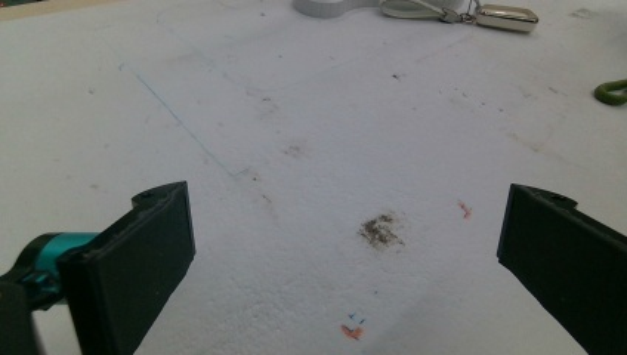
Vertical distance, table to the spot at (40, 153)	0 cm
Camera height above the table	15 cm
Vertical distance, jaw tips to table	6 cm
